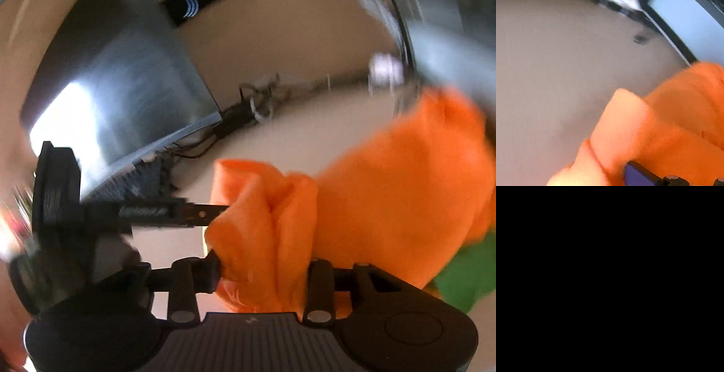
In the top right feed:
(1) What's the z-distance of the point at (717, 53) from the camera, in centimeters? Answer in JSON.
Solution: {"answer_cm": 41.0}
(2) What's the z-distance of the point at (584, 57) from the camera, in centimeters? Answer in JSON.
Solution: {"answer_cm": 33.9}
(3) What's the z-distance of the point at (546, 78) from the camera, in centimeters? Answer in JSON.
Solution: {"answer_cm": 27.6}
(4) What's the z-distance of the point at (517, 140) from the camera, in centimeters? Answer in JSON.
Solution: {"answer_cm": 20.7}
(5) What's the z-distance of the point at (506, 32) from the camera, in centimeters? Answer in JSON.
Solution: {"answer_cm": 29.6}
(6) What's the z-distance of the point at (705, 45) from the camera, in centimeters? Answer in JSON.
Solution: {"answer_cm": 42.7}
